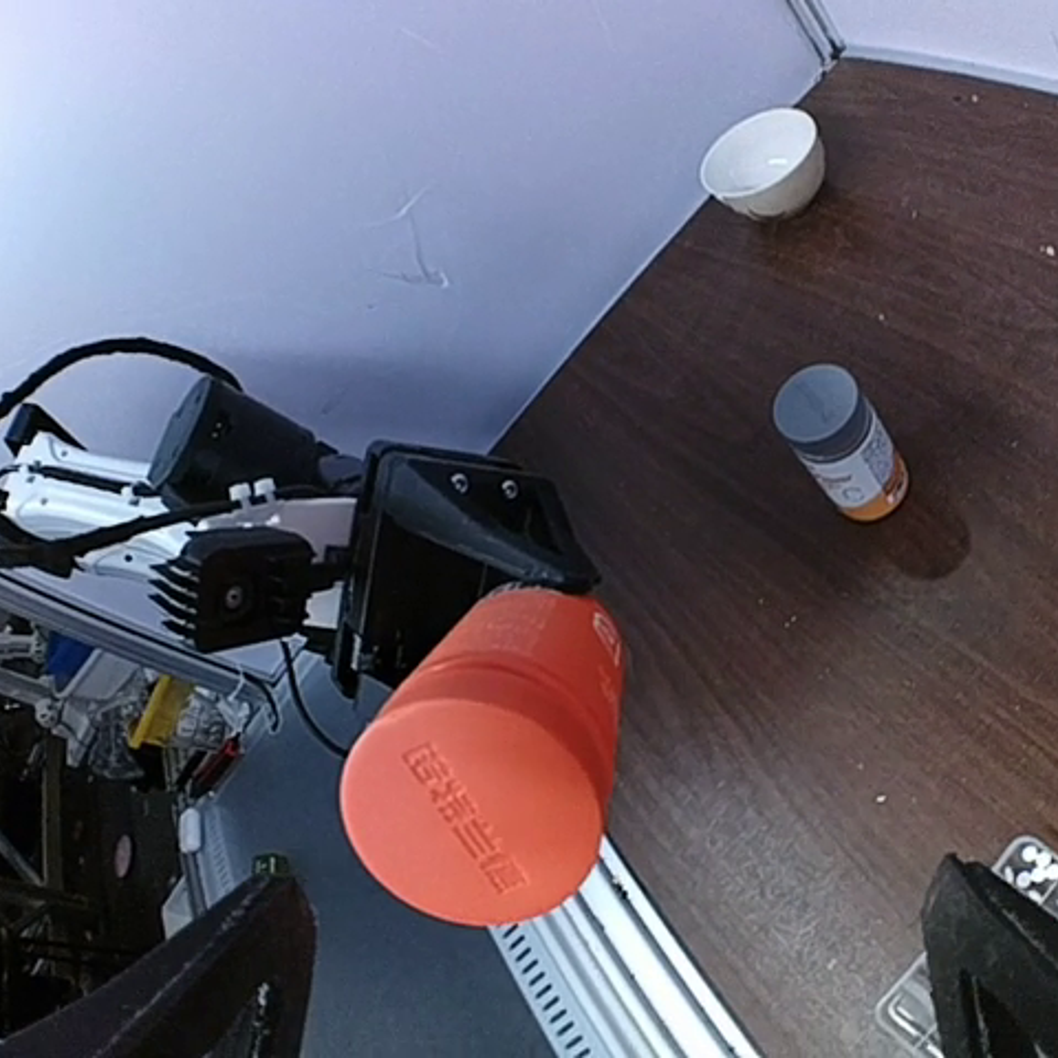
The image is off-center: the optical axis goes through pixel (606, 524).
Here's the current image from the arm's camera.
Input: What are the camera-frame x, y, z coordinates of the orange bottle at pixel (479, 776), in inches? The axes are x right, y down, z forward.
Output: (-0.9, 1.8, 5.1)
